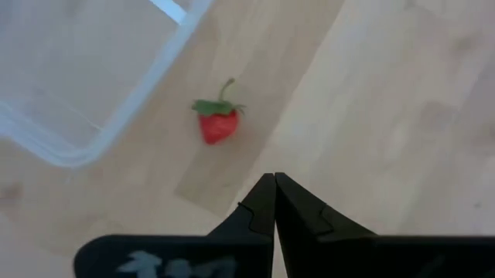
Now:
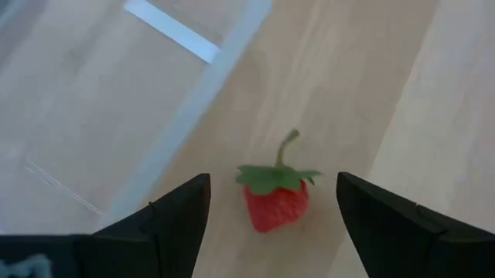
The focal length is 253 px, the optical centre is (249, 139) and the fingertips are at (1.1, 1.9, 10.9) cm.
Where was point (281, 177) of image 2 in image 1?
[221, 108]
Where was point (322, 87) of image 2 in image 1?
[257, 49]
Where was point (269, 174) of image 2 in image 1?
[214, 105]
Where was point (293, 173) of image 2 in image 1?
[230, 105]
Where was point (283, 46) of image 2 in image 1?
[234, 15]
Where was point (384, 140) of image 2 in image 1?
[294, 90]
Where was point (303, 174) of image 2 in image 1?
[236, 106]
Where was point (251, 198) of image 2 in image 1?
[200, 120]
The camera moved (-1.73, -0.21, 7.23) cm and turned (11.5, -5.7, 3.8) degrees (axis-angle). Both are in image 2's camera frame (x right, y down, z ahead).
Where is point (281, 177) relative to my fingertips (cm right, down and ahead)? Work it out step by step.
Same point in image 1: (221, 108)
Lens distortion: small
Corrected for the turn = (221, 108) rotated by (-11.5, 5.7, -3.8) degrees = (246, 160)
Disparity in x = 246 - 281 = -35 px
Pixels from centre = 246 - 249 = -3 px
Depth = (focal length × move right - pixels from centre × move ahead) / disparity = (253 × (-1.73) - (-3) × 7.23) / (-35) = (-437.69 - (-21.69)) / (-35) = -416 / (-35) = 11.9 cm
Right of the camera = (x - centre x) × depth / focal length = (281 - 249) × 11.9 / 253 = 1.5 cm
Down from the camera = (y - centre y) × depth / focal length = (177 - 139) × 11.9 / 253 = 1.8 cm
Offset = (right, down, depth) - fingertips = (1.5, 1.8, 11.9) - (1.1, 1.9, 10.9) = (0.4, -0.1, 1.0) cm
Would the fingertips close on that exact spot? maybe
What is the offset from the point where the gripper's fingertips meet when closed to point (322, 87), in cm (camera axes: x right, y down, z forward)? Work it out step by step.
Same point in image 1: (257, 49)
Lens distortion: small
Corrected for the turn = (257, 49) rotated by (-11.5, 5.7, -3.8) degrees = (277, 102)
Disparity in x = 277 - 322 = -45 px
Pixels from centre = 277 - 249 = 28 px
Depth = (focal length × move right - pixels from centre × move ahead) / disparity = (253 × (-1.73) - 28 × 7.23) / (-45) = (-437.69 - 202.44) / (-45) = -640.13 / (-45) = 14.2 cm
Right of the camera = (x - centre x) × depth / focal length = (322 - 249) × 14.2 / 253 = 4.1 cm
Down from the camera = (y - centre y) × depth / focal length = (87 - 139) × 14.2 / 253 = -2.9 cm
Offset = (right, down, depth) - fingertips = (4.1, -2.9, 14.2) - (1.1, 1.9, 10.9) = (3.0, -4.8, 3.3) cm
Would the fingertips close on that exact spot? no
